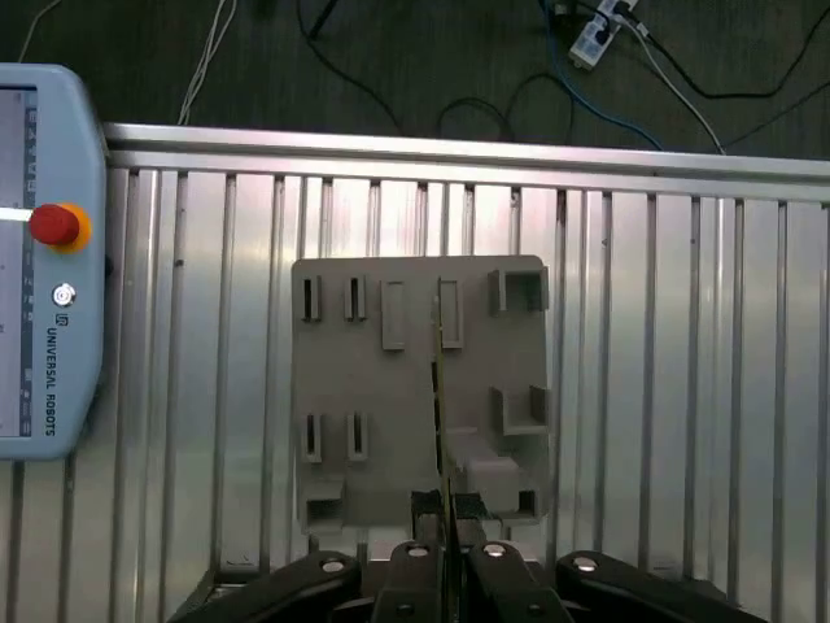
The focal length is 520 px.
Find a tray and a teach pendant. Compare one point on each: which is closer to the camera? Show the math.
Tray: pixel (339, 377), depth ≈ 41.8 cm
Teach pendant: pixel (46, 260), depth ≈ 37.7 cm
Depths: 37.7 < 41.8
Closer: teach pendant
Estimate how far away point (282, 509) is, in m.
0.42
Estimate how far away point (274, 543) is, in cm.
41.8
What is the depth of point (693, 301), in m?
0.45
